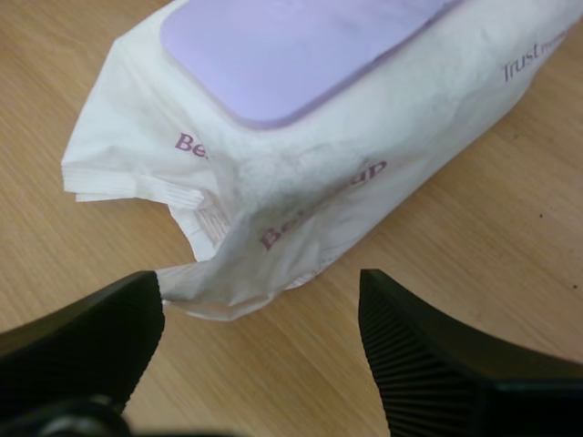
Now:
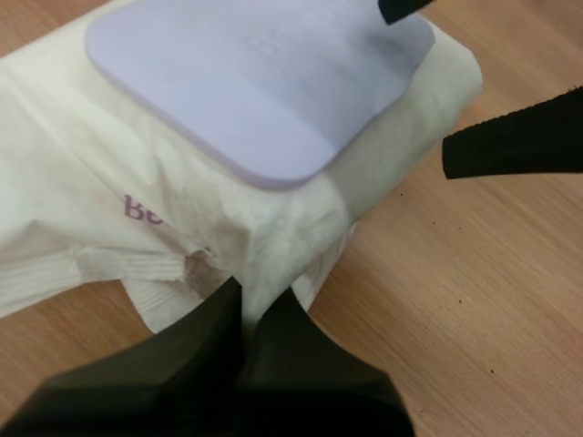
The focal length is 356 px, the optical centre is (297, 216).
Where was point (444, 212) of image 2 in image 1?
[532, 125]
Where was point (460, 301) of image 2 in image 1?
[541, 216]
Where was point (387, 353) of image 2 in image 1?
[445, 261]
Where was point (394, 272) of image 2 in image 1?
[461, 188]
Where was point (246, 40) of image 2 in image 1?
out of view
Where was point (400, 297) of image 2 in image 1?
[465, 211]
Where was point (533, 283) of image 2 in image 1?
out of view
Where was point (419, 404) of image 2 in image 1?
[477, 308]
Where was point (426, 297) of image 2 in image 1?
[497, 211]
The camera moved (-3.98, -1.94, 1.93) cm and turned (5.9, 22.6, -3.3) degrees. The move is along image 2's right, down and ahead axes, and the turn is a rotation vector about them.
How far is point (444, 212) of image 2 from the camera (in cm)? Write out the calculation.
Same point in image 1: (532, 125)
Lens distortion: small
With the camera's turn undone = (532, 125) rotated by (-5.9, -22.6, 3.3) degrees = (366, 182)
Disparity in x = 366 - 444 = -78 px
Pixels from centre = 366 - 297 = 69 px
Depth = (focal length * move right - pixels from centre * move ahead) / disparity = (356 * (-3.98) - 69 * 1.93) / (-78) = (-1416.88 - 133.17) / (-78) = -1550.05 / (-78) = 19.9 cm
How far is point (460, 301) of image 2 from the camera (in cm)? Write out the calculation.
Same point in image 1: (541, 216)
Lens distortion: small
With the camera's turn undone = (541, 216) rotated by (-5.9, -22.6, 3.3) degrees = (371, 259)
Disparity in x = 371 - 460 = -89 px
Pixels from centre = 371 - 297 = 74 px
Depth = (focal length * move right - pixels from centre * move ahead) / disparity = (356 * (-3.98) - 74 * 1.93) / (-89) = (-1416.88 - 142.82) / (-89) = -1559.7 / (-89) = 17.5 cm
